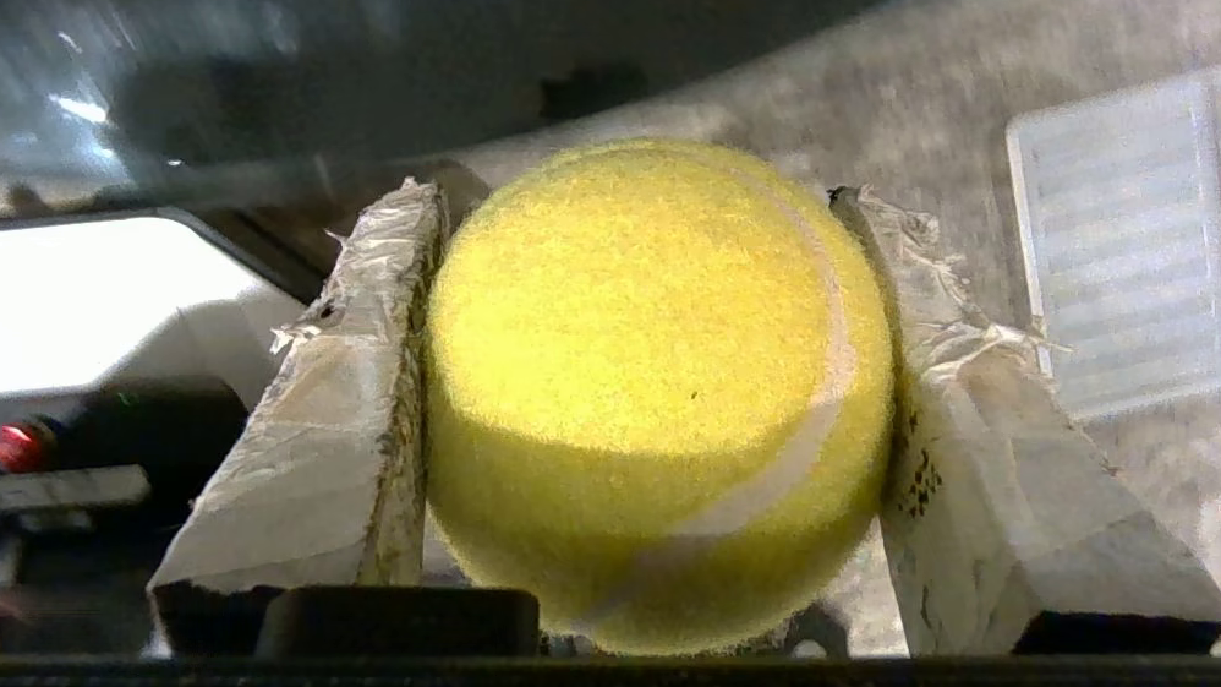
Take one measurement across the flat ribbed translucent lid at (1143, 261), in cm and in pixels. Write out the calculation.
Real size: about 27.0 cm
Edge pixels: (1119, 90), (1164, 402)
Apparent size = sqrt((1164 - 1119)^2 + (402 - 90)^2) = 315 px
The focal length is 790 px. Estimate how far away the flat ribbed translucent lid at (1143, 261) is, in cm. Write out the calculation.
Distance from the camera = focal length * real size / apparent size = 790 * 27.0 / 315 = 67.7 cm
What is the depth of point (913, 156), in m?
0.649
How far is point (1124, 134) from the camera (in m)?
0.641
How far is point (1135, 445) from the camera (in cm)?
67.7
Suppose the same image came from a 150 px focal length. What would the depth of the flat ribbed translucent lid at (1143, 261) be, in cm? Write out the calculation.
Distance from the camera = focal length * real size / apparent size = 150 * 27.0 / 315 = 12.9 cm
